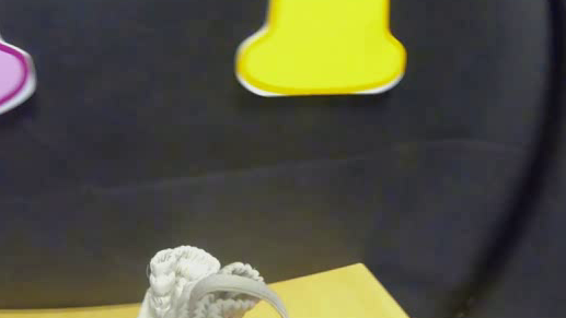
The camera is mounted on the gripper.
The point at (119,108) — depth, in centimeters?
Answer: 24.4 cm
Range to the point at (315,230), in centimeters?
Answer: 38.3 cm
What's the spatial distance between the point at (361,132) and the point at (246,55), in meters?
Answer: 0.143 m
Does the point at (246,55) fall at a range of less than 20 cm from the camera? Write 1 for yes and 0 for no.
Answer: 0
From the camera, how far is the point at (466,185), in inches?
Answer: 16.6 in
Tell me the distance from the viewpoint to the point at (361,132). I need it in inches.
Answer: 13.4 in
